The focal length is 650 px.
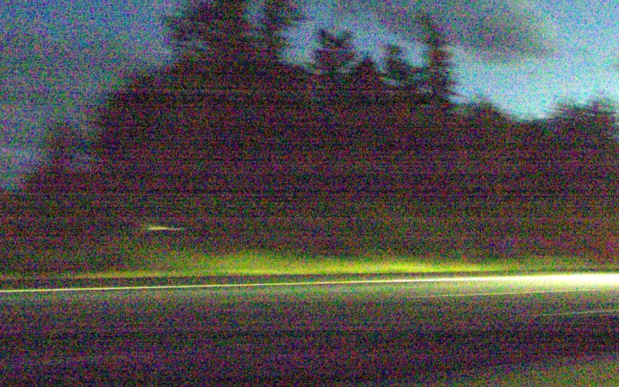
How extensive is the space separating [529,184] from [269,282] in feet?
118

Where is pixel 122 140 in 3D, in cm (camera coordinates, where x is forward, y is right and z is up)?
(4591, -1263, 339)

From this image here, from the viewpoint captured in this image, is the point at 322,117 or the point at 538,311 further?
the point at 322,117

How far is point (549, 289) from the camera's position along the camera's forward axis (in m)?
17.6

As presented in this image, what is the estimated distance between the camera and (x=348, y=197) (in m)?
37.3

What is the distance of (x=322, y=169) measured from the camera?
40906 mm

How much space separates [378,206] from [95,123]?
2343 cm

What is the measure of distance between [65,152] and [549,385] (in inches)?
1840

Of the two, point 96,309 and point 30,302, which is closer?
point 96,309

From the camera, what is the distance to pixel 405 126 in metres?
53.3

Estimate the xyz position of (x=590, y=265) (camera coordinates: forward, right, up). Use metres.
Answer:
(29.32, 13.17, -3.21)

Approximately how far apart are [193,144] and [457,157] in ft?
78.3

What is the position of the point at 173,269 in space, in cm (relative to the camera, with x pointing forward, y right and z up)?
(2157, -437, -239)

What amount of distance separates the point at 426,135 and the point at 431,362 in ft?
162

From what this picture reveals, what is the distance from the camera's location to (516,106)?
69574 millimetres

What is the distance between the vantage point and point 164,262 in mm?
22893

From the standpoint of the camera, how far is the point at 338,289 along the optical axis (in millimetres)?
16443

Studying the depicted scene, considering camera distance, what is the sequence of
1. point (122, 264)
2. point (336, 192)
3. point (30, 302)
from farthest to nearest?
point (336, 192) > point (122, 264) > point (30, 302)

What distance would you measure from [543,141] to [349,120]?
66.6ft

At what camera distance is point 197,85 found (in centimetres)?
4952

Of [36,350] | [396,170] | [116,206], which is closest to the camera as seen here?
[36,350]

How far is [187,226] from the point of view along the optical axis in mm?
26591

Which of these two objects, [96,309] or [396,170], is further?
[396,170]
